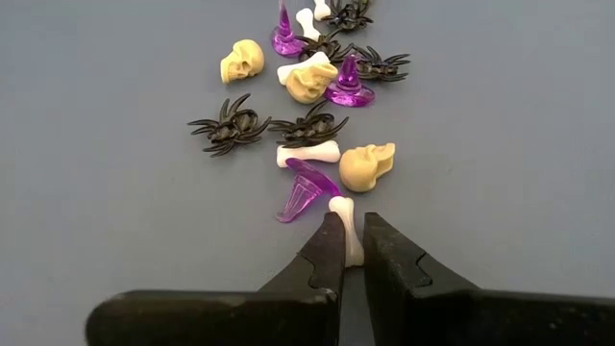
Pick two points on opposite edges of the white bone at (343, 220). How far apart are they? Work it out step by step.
Actual size ~ 2.5 cm
Edges: (339, 196), (353, 265)
Size in the image = sqrt((353 - 339)**2 + (265 - 196)**2) = 70 px
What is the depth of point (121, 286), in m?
0.105
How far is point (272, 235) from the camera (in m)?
0.113
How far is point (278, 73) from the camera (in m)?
0.146
